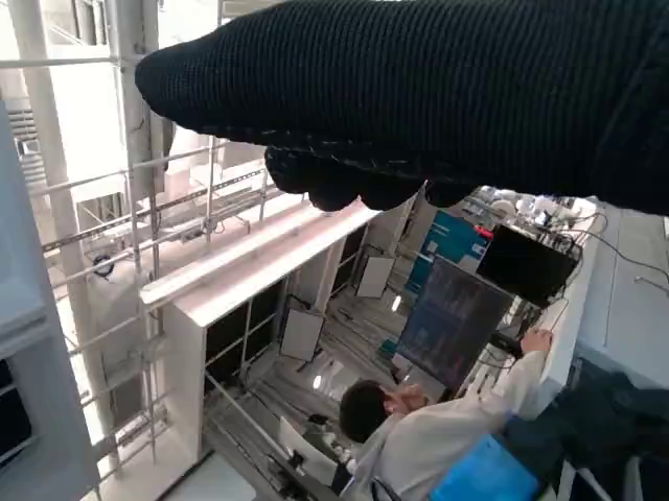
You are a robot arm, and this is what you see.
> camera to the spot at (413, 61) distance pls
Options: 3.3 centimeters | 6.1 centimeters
6.1 centimeters
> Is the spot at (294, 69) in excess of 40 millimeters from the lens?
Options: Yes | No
Yes
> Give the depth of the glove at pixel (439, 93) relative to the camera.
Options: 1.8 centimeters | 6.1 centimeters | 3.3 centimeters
6.1 centimeters
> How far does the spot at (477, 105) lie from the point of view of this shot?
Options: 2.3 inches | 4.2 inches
2.3 inches
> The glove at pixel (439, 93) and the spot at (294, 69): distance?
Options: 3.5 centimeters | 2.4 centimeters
2.4 centimeters
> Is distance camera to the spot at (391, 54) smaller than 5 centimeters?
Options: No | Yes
No
